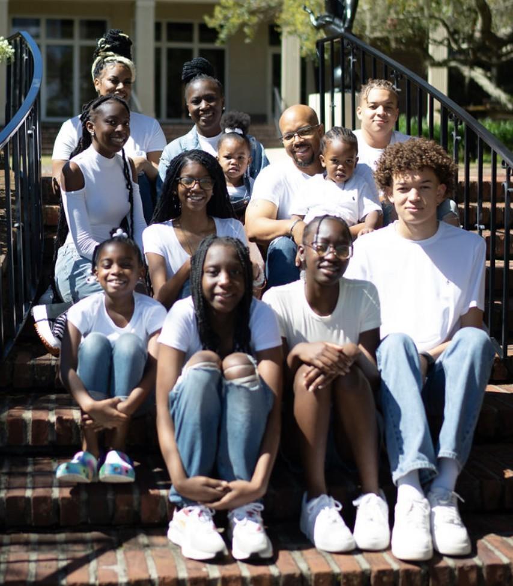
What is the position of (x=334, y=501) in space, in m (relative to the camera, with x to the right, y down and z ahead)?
(0.30, 0.79, 3.72)

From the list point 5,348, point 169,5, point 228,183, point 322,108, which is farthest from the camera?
point 169,5

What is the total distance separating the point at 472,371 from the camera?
3.81 meters

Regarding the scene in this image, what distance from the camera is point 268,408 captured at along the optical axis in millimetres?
3688

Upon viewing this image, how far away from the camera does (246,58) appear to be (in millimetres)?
24141

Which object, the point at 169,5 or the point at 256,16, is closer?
the point at 256,16

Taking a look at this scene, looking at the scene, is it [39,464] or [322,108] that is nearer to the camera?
[39,464]

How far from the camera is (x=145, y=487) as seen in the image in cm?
386

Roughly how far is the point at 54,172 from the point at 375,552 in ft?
8.99

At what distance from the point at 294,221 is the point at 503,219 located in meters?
1.94

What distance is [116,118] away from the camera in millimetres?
4867

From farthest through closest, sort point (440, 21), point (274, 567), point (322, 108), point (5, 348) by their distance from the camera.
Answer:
point (440, 21), point (322, 108), point (5, 348), point (274, 567)

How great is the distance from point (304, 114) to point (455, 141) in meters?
0.95

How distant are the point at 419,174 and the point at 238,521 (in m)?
1.68

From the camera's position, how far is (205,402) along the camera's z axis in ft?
11.7

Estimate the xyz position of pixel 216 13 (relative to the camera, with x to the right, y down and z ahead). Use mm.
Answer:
(-792, -5533, 19328)

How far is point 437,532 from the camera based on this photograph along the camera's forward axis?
3.62 m

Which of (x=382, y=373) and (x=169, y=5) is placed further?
(x=169, y=5)

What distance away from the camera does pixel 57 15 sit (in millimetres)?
23328

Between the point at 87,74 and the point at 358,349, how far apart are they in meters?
20.9

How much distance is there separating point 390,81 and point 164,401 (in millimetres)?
3414

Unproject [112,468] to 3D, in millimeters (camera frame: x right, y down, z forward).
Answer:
(-553, 675, 3744)

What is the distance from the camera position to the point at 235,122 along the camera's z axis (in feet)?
18.2
